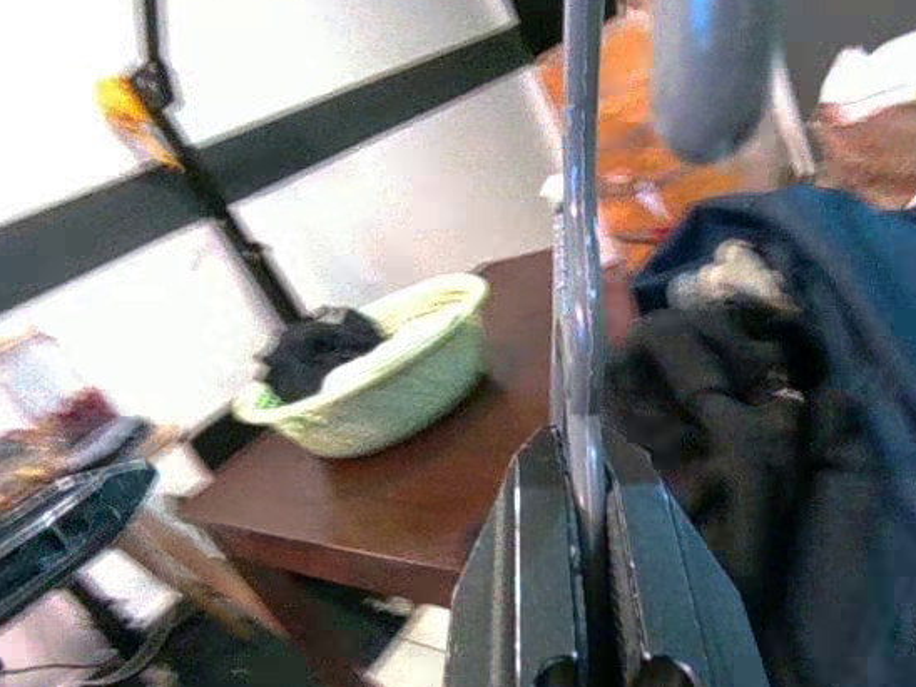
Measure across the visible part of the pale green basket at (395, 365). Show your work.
Real size ~ 22.5 cm
Opposite edges: (288, 437), (479, 310)
Size in the image = sqrt((479 - 288)**2 + (437 - 310)**2) = 229 px
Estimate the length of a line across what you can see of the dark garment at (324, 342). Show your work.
Real size ~ 13.0 cm
Opposite edges: (270, 384), (360, 315)
Size in the image = sqrt((360 - 270)**2 + (384 - 315)**2) = 113 px
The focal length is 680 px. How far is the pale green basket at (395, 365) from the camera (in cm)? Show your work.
Distance = focal length * real size / size in the image = 680 * 22.5 / 229 = 66.8 cm
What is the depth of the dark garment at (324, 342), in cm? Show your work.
Distance = focal length * real size / size in the image = 680 * 13.0 / 113 = 78.2 cm
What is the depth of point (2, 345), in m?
1.048
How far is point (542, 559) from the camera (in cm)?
7.6
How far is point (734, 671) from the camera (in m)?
0.065
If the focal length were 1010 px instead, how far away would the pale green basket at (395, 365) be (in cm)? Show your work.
Distance = focal length * real size / size in the image = 1010 * 22.5 / 229 = 99.2 cm
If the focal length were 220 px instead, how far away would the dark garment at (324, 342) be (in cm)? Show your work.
Distance = focal length * real size / size in the image = 220 * 13.0 / 113 = 25.3 cm
